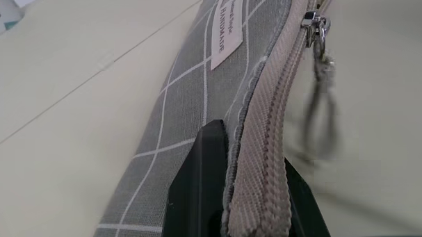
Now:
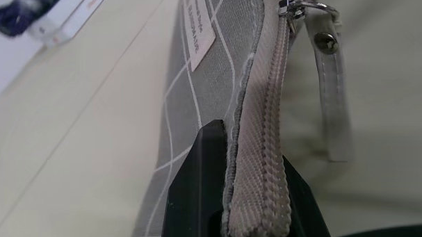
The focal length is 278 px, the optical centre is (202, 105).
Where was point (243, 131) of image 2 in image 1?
moved
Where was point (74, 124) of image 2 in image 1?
[155, 30]
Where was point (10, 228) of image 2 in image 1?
[75, 100]
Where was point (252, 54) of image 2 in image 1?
moved
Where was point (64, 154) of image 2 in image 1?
[142, 54]
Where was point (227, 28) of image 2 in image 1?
moved
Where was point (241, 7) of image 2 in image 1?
moved
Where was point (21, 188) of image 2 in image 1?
[89, 69]
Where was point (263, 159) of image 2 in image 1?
on the gripper
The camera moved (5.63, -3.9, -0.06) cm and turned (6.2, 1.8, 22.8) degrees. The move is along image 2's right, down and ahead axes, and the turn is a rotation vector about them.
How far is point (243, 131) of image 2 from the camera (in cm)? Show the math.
Same point in image 1: it moved, so can't triangulate
Depth by eye: about 6.5 cm
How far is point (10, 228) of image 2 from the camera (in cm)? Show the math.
Same point in image 1: (75, 100)
Lens distortion: small
Without the rotation = (75, 100) rotated by (-6.2, -1.8, -22.8) degrees = (77, 182)
Parallax in x = 77 - 10 = 67 px
Pixels from centre = 77 - 202 = -125 px
Depth = (focal length * move right - pixels from centre * move ahead) / parallax = (278 * 5.63 - (-125) * (-0.06)) / 67 = (1565.14 - 7.5) / 67 = 1557.64 / 67 = 23.2 cm
